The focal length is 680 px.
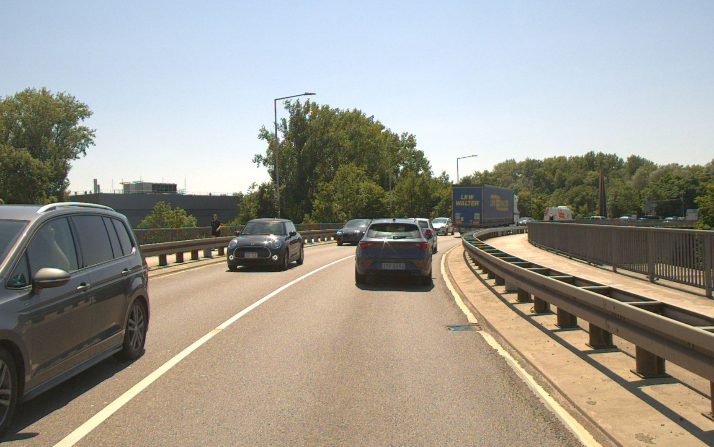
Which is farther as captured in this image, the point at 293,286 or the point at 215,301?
the point at 293,286

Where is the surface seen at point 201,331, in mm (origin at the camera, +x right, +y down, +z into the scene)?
(-2061, 1362, 8949)

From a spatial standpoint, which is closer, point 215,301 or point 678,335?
point 678,335

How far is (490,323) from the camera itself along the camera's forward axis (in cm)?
977

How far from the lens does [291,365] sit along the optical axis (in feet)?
23.1

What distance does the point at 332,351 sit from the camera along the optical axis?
7.88 meters

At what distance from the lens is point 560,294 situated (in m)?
7.88

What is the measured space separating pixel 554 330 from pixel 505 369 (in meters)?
1.77

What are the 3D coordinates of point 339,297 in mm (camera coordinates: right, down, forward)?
(-335, 1330, 12733)

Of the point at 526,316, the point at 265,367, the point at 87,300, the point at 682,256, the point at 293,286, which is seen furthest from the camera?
the point at 293,286

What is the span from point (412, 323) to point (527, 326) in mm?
1743

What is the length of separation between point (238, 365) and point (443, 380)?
214 cm

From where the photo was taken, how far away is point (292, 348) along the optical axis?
26.1 feet

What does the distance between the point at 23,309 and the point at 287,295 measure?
814cm

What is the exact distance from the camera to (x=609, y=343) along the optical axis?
7.20 m

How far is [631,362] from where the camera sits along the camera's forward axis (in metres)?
6.43

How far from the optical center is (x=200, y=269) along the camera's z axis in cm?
1934

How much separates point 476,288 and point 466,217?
40540mm

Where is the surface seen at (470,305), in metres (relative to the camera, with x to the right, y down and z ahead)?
(1.92, 1.32, 11.46)

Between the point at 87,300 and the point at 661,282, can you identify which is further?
the point at 661,282

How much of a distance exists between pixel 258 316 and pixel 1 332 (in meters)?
5.70

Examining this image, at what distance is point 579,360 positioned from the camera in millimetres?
6746

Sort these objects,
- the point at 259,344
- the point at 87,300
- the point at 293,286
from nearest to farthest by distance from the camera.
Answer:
1. the point at 87,300
2. the point at 259,344
3. the point at 293,286
